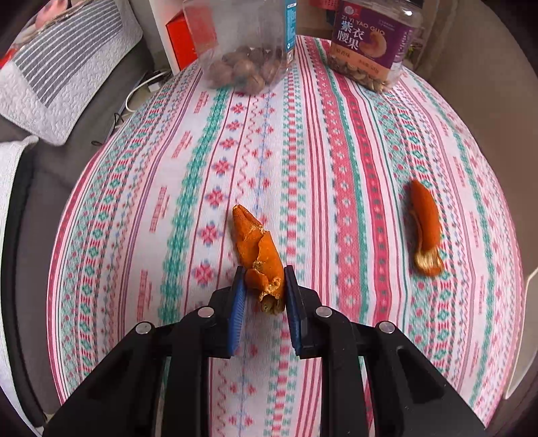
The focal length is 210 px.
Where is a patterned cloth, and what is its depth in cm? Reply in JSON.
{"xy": [322, 157], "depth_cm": 16.5}
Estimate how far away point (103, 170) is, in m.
0.18
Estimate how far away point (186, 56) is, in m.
0.53
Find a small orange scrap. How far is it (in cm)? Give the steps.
Location: (258, 254)
Opposite edges: (248, 210), (274, 313)
Span in pixels = √((274 - 248)² + (313 - 210)²) = 106 px
Physical span ≈ 6.8 cm
Depth = focal length × physical span / span in pixels = 210 × 6.8 / 106 = 13.5 cm
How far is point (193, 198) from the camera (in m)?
0.16
